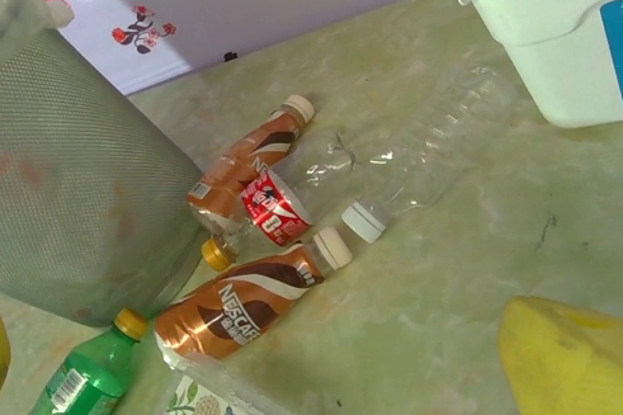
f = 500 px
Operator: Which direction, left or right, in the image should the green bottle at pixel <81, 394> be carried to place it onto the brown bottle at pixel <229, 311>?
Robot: right
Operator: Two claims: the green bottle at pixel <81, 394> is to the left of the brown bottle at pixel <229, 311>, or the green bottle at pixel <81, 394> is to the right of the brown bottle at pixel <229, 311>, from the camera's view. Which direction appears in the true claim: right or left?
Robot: left
